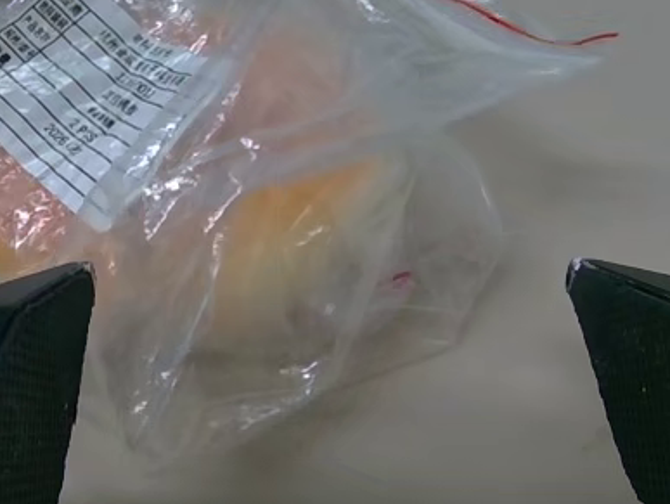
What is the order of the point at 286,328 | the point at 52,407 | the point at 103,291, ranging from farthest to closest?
the point at 286,328 > the point at 103,291 > the point at 52,407

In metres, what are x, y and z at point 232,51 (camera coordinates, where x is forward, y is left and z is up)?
(0.119, 0.018, 0.036)

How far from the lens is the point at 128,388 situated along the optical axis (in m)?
0.126

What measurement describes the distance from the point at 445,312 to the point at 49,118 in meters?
0.088

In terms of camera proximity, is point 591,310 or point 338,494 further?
point 338,494

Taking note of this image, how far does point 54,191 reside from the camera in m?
0.111

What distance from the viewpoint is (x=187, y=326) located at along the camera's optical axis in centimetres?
11.7

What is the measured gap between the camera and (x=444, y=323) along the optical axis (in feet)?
0.484

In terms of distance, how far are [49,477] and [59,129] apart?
0.206 feet

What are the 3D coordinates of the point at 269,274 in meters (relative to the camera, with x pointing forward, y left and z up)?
(0.119, 0.011, -0.004)

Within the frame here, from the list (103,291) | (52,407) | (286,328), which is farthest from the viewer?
(286,328)

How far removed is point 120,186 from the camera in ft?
0.355

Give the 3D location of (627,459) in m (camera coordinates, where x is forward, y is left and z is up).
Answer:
(0.092, -0.037, -0.026)

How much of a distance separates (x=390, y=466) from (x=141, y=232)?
0.065m

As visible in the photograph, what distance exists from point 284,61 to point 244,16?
0.045 ft

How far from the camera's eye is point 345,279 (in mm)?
137

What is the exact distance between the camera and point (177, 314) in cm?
11.5

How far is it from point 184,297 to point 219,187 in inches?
0.73

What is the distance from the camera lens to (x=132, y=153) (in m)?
0.111

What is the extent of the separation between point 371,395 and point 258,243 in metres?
0.044

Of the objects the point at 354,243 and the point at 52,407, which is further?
the point at 354,243

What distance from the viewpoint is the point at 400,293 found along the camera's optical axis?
0.151 m
